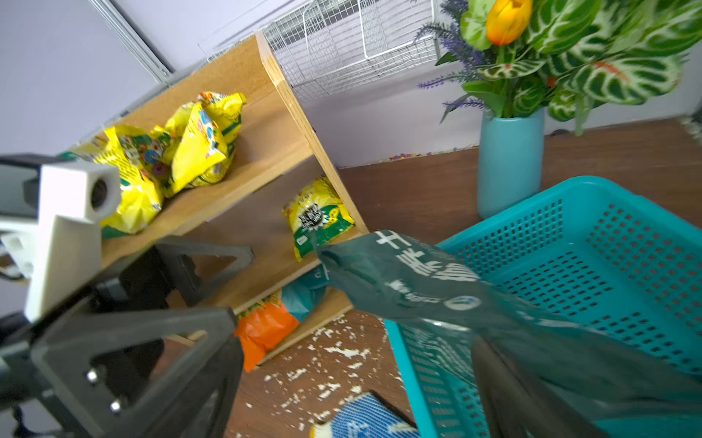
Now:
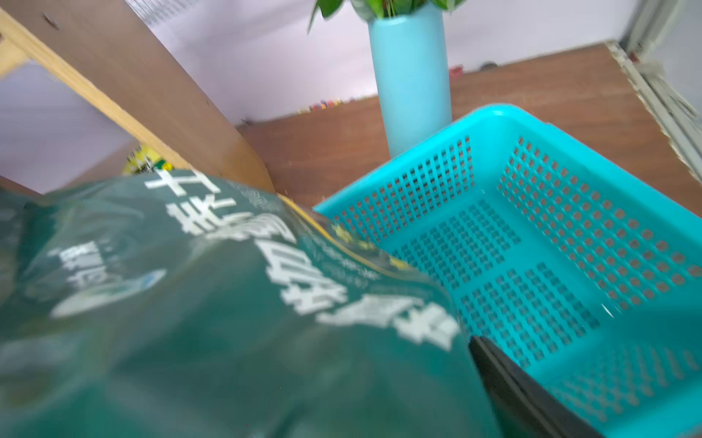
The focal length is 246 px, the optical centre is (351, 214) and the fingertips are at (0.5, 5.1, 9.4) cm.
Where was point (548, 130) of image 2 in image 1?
[640, 201]
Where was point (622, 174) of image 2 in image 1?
out of view
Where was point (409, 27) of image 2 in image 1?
[520, 124]
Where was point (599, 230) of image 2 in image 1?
[693, 286]
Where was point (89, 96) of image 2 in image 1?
[328, 173]
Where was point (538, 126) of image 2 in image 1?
[630, 197]
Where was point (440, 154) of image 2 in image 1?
[536, 212]
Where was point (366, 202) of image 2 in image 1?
[472, 247]
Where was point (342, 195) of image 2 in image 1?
[452, 239]
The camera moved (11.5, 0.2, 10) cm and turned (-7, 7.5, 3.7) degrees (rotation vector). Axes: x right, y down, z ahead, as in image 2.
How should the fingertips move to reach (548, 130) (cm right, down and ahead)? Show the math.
In image 1: (640, 201)
Lens distortion: small, but non-square pixels can throw off triangulation
Depth by eye ≈ 23.8 cm
Right of the camera ≈ 19.1 cm
Down from the camera ≈ -7.6 cm
From the fingertips = (right, down, depth) − fingertips = (19.1, -7.6, 23.8) − (0.5, 5.1, 9.4) = (18.6, -12.7, 14.4) cm
Between the fingers? no
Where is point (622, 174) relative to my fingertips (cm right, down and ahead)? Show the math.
In image 1: out of view, so can't triangulate
Depth by eye ≈ 19.6 cm
Right of the camera ≈ 21.7 cm
Down from the camera ≈ -3.0 cm
From the fingertips = (right, down, depth) − fingertips = (21.7, -3.0, 19.6) − (0.5, 5.1, 9.4) = (21.2, -8.1, 10.2) cm
Between the fingers? no
